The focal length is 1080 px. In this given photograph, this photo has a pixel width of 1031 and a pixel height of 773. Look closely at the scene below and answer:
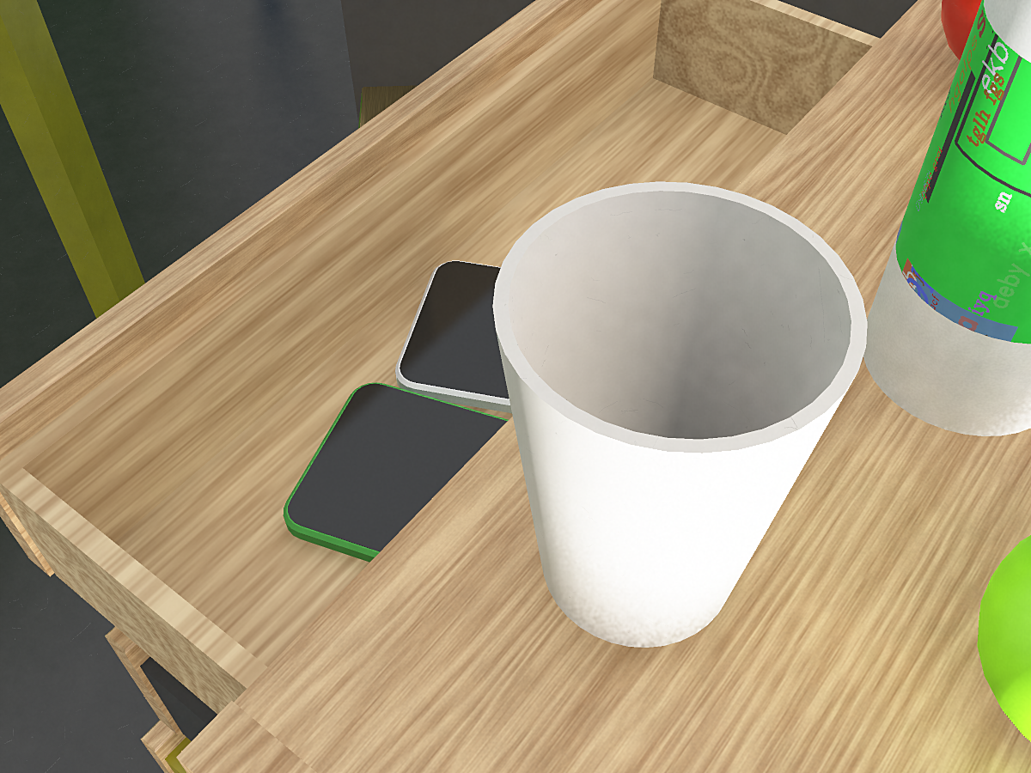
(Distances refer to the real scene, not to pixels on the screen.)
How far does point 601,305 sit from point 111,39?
9.877 ft

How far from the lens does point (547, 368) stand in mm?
249

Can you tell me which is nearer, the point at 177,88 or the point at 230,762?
the point at 230,762

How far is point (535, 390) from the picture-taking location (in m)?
0.20

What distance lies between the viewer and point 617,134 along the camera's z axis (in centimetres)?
55.7

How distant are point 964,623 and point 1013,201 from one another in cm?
10.6

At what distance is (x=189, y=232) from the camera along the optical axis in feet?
7.92

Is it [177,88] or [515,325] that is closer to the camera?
[515,325]

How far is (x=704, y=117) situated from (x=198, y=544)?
0.34 meters

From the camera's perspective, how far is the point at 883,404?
319mm

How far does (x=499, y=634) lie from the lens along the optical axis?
0.896ft

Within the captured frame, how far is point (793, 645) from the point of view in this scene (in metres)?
0.27

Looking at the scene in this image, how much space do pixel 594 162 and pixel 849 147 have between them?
172 mm

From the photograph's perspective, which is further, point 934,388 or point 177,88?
point 177,88

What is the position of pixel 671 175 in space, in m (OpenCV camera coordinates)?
(0.077, -0.105, 0.537)

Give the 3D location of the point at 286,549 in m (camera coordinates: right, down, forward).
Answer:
(-0.085, 0.061, 0.402)

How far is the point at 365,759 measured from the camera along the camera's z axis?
9.96 inches
